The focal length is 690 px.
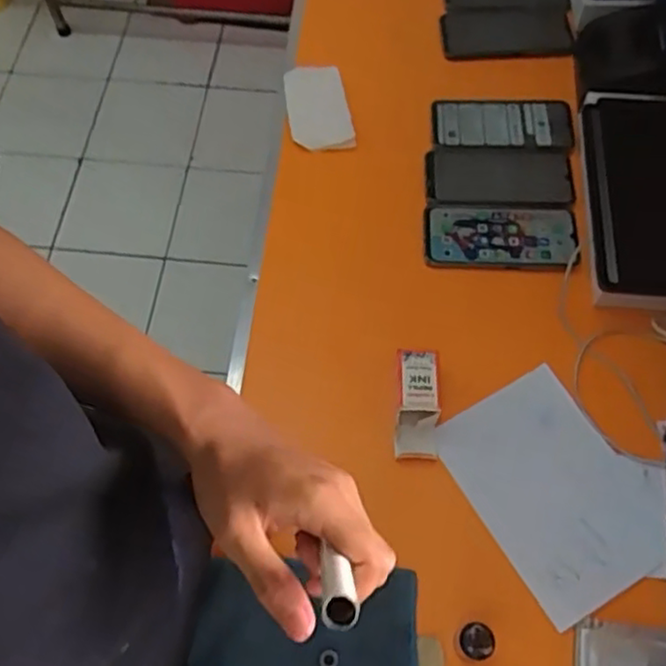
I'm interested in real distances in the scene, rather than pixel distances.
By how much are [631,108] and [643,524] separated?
497 mm

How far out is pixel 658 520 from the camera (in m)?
0.634

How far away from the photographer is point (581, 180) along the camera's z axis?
0.798 m

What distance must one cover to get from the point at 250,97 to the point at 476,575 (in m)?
1.655

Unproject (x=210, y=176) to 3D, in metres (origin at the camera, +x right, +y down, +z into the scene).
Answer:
(-0.331, -0.424, 1.855)

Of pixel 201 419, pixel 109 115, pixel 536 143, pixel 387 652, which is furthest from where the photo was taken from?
pixel 109 115

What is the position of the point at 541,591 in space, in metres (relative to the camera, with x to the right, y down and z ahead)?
(0.187, 0.231, 0.614)

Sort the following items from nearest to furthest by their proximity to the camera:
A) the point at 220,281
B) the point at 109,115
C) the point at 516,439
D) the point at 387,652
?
the point at 387,652 < the point at 516,439 < the point at 220,281 < the point at 109,115

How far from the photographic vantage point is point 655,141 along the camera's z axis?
82.9 centimetres

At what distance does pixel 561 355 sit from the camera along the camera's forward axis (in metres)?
0.879

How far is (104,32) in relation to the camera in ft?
6.573

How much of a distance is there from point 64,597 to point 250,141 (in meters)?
1.664

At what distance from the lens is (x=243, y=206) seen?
1796 mm

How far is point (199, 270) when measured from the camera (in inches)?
69.95

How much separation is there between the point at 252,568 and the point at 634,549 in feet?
1.388

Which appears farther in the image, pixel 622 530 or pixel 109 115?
pixel 109 115

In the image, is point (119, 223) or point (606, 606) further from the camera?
point (119, 223)

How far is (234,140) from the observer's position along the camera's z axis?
189.0 centimetres

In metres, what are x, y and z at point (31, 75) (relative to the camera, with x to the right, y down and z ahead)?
(-0.879, -0.751, 1.998)

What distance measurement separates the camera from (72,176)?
6.143 ft

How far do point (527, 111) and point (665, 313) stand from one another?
313 mm

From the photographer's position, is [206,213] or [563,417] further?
[206,213]

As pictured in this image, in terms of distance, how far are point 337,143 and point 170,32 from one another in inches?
57.63
